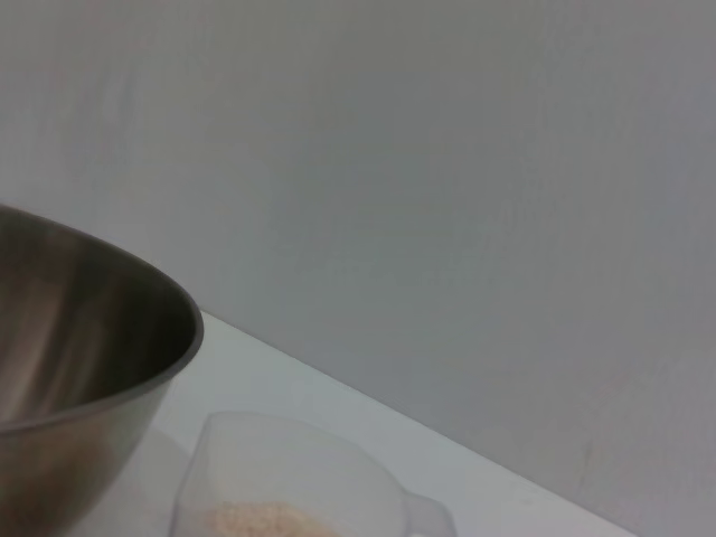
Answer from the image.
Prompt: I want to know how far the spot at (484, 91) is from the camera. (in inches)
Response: It's 16.0 in away.

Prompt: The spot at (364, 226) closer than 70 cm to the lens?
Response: yes

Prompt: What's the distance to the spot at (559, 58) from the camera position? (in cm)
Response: I'd say 38.3 cm.

